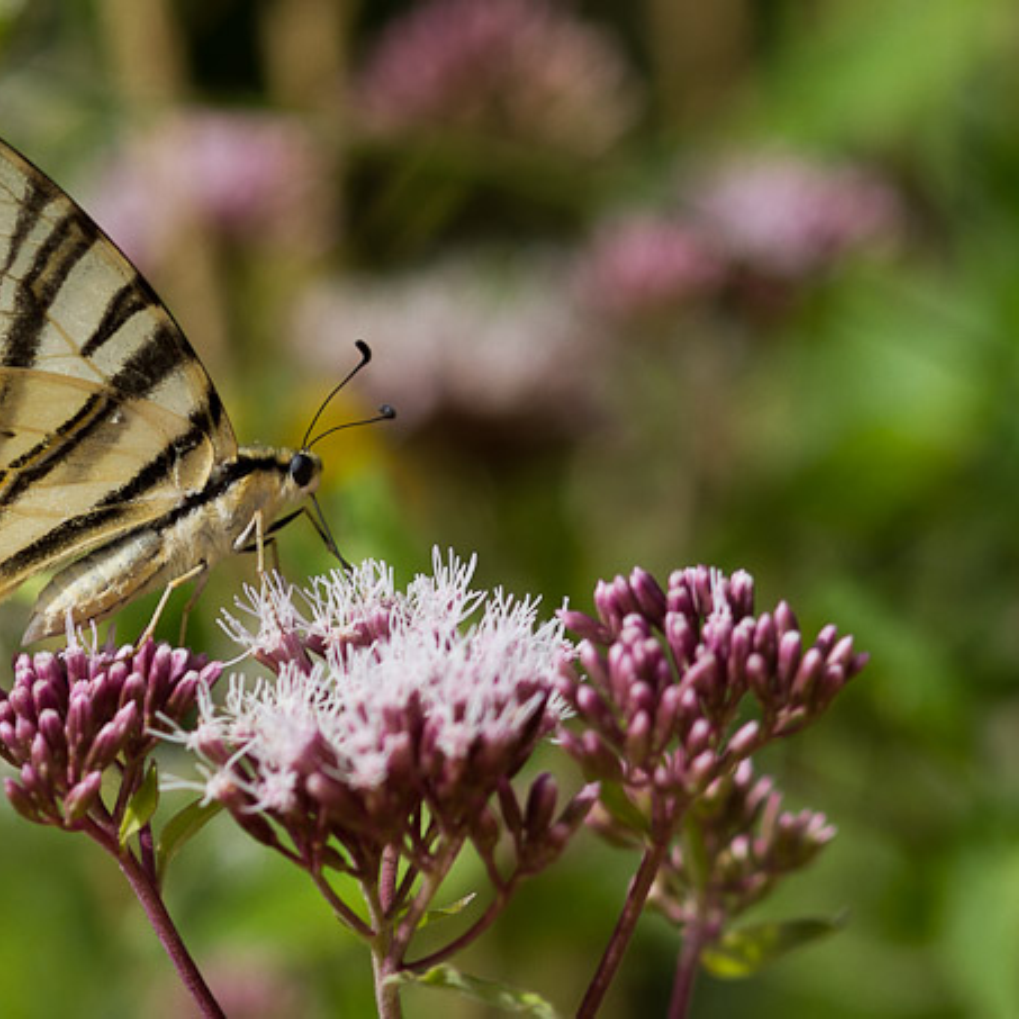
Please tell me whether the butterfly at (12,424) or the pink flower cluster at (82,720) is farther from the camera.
My answer is the butterfly.
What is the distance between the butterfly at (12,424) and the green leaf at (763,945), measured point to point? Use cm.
approx 8 cm
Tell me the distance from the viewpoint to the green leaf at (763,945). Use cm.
Its depth is about 20 cm.
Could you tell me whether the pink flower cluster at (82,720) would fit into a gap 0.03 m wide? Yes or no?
yes
